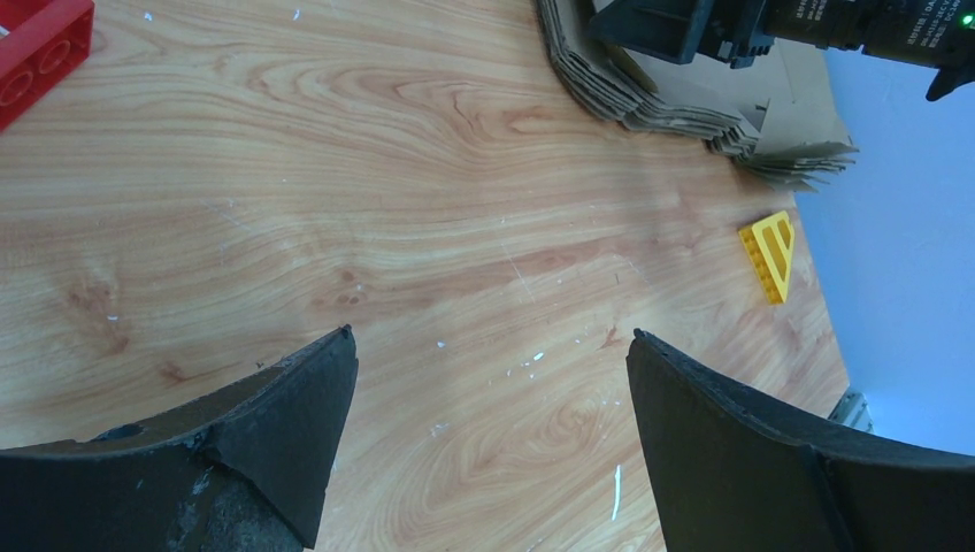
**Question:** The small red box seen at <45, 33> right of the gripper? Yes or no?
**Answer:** No.

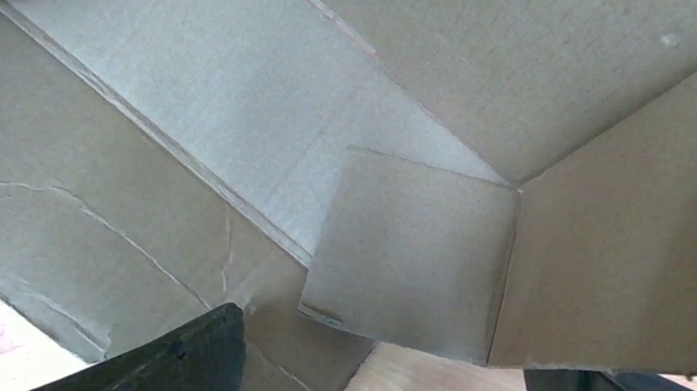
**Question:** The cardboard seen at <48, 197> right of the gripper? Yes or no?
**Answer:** No.

